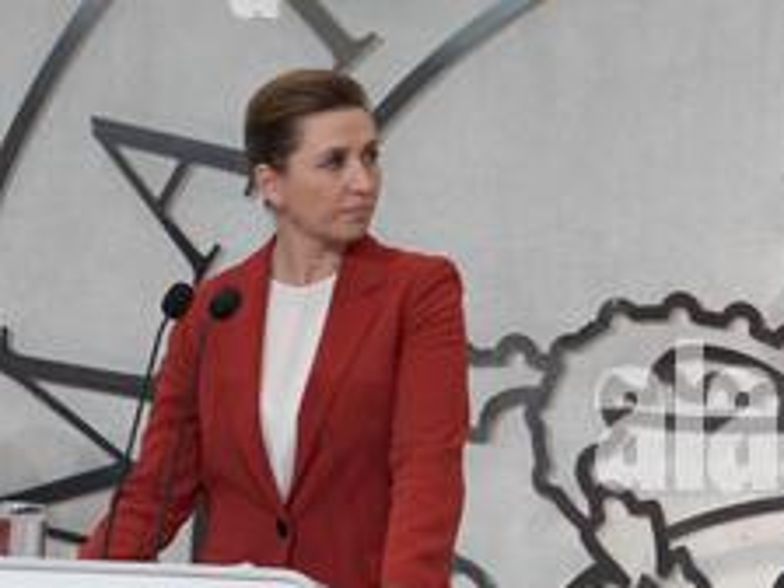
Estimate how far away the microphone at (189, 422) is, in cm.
794.2
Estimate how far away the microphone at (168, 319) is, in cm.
752.3
